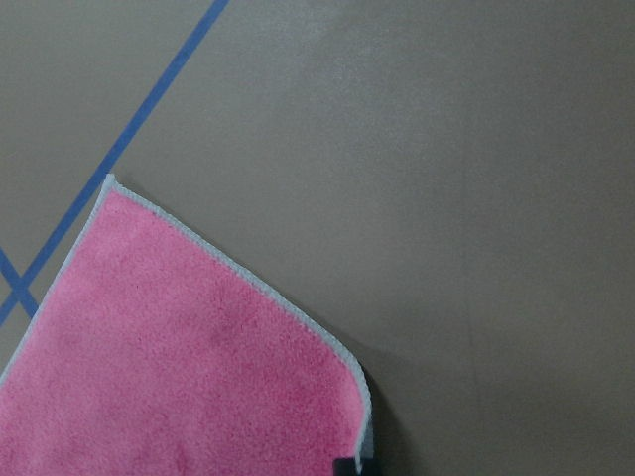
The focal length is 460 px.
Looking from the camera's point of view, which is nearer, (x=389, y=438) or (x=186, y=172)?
(x=389, y=438)

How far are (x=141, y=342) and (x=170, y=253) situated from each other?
0.051 meters

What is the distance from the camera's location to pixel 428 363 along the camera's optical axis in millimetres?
194

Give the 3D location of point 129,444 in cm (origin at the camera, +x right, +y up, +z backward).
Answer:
(-9.9, -11.0, -24.1)

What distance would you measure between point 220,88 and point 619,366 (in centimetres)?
23.4

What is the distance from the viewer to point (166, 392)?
0.778 ft

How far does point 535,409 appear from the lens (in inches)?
6.93

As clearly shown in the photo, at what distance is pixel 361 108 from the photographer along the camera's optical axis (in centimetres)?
22.7

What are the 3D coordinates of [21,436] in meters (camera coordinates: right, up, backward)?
(-0.178, -0.121, -0.273)

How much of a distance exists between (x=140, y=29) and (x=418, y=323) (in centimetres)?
25.6

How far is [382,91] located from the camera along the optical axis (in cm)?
22.4

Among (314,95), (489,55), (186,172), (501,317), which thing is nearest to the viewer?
(501,317)

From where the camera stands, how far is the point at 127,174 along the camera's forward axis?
0.281 metres

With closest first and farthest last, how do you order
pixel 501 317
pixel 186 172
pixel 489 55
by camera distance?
pixel 501 317 < pixel 489 55 < pixel 186 172

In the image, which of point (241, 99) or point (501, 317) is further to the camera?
point (241, 99)

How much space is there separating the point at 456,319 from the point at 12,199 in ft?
1.010

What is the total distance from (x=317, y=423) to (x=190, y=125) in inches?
6.99

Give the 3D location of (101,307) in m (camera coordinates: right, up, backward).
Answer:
(-0.125, -0.041, -0.264)

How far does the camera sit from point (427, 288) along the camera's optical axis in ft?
0.655

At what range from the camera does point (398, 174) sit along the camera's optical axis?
21.4 centimetres

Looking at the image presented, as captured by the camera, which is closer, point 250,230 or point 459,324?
point 459,324

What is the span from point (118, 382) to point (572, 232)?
0.774ft

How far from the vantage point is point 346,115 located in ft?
0.753
